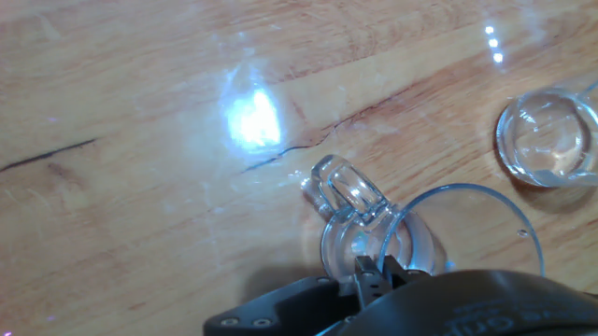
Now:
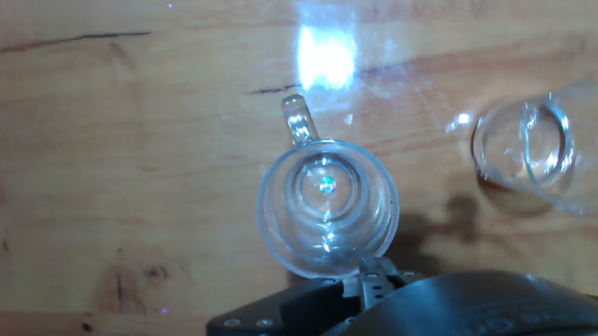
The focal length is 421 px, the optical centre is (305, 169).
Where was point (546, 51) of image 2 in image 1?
[534, 41]
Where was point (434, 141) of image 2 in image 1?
[458, 164]
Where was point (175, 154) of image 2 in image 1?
[166, 276]
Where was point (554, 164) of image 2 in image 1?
[582, 148]
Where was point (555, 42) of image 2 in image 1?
[539, 29]
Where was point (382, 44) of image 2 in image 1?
[371, 79]
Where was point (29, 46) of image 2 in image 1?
out of view
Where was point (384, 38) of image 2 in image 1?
[371, 73]
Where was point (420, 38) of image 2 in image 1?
[408, 61]
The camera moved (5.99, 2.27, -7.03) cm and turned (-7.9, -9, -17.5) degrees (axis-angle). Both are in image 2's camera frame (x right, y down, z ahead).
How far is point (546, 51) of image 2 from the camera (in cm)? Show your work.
In image 1: (534, 41)
Lens distortion: small
Without the rotation = (534, 41) rotated by (7.9, 9, 17.5) degrees = (685, 56)
Parallax in x = 685 - 546 = 139 px
Pixels from centre = 685 - 305 = 380 px
Depth = (focal length · move right - pixels from centre · move ahead) / parallax = (421 · 5.99 - 380 · (-7.03)) / 139 = (2521.79 - (-2671.4)) / 139 = 5193.19 / 139 = 37.4 cm
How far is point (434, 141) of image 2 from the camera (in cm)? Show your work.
In image 1: (458, 164)
Lens distortion: small
Without the rotation = (458, 164) rotated by (7.9, 9, 17.5) degrees = (541, 165)
Parallax in x = 541 - 434 = 107 px
Pixels from centre = 541 - 305 = 236 px
Depth = (focal length · move right - pixels from centre · move ahead) / parallax = (421 · 5.99 - 236 · (-7.03)) / 107 = (2521.79 - (-1659.08)) / 107 = 4180.87 / 107 = 39.1 cm
